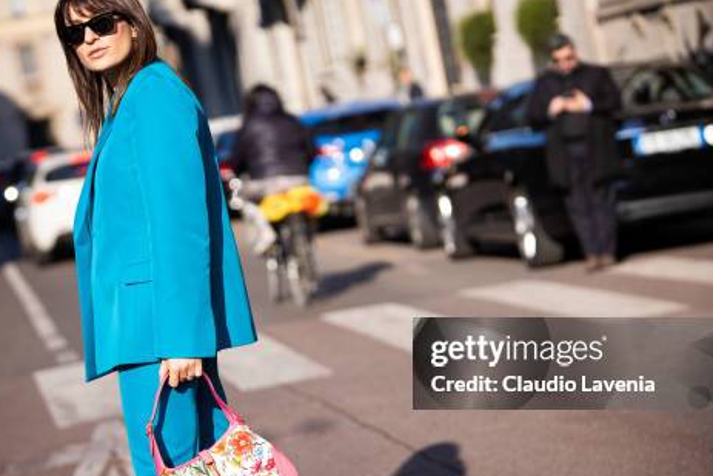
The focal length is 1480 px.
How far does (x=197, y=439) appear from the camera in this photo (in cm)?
351

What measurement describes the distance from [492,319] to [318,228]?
18.8m

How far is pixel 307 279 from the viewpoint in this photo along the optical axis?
503 inches

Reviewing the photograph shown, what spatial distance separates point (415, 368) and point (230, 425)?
491 millimetres

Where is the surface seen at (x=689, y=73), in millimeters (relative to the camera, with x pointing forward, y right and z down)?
(12553, 2798, -1386)

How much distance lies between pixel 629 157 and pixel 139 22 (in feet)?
28.0

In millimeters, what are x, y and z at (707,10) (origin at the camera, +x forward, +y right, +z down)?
(20533, 4827, -3133)

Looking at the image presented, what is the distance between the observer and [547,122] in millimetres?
11740

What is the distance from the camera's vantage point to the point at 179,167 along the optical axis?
3382 millimetres

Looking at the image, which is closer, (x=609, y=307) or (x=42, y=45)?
(x=609, y=307)

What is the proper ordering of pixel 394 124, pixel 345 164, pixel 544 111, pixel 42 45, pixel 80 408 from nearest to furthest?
pixel 80 408
pixel 544 111
pixel 394 124
pixel 345 164
pixel 42 45

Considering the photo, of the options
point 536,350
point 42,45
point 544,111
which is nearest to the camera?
point 536,350

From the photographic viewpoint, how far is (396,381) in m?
8.36

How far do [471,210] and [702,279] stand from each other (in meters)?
3.86

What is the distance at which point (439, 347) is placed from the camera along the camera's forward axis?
364 centimetres

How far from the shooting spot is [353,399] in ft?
26.1

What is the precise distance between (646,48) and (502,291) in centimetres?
1206

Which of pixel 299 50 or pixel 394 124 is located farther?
pixel 299 50

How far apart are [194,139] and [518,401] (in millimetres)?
1003

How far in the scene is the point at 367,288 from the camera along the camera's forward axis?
13187 mm

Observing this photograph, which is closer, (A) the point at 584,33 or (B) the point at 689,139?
(B) the point at 689,139

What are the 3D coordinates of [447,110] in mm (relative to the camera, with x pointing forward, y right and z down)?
(15988, 976, -1374)

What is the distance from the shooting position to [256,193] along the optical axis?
1284cm
